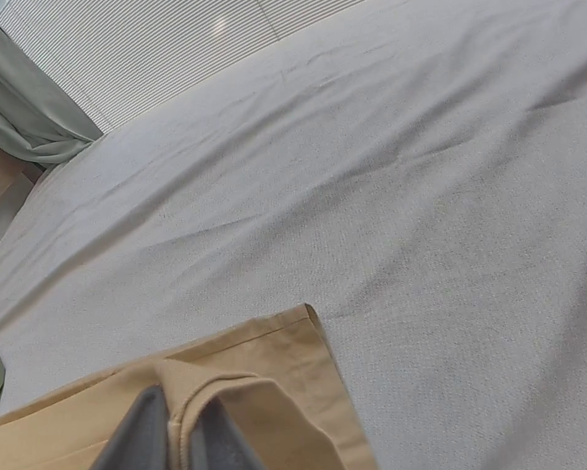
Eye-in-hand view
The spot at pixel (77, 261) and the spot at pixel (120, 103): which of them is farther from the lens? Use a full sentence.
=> Of the spot at pixel (77, 261) and the spot at pixel (120, 103), the camera is farther from the spot at pixel (120, 103).
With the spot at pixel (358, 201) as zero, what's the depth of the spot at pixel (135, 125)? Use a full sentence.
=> The spot at pixel (135, 125) sits deeper in the scene than the spot at pixel (358, 201), by 55 cm.
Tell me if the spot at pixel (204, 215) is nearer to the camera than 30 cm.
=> No.
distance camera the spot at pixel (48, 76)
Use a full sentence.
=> Looking through the camera, the spot at pixel (48, 76) is about 82 cm away.
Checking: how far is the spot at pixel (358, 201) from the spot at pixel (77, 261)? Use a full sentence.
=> The Euclidean distance from the spot at pixel (358, 201) to the spot at pixel (77, 261) measures 45 cm.
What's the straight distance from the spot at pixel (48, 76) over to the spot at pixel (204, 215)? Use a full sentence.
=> The vector from the spot at pixel (48, 76) to the spot at pixel (204, 215) has a length of 98 cm.
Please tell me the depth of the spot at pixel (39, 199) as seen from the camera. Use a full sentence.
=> The camera sees the spot at pixel (39, 199) at a depth of 81 cm.
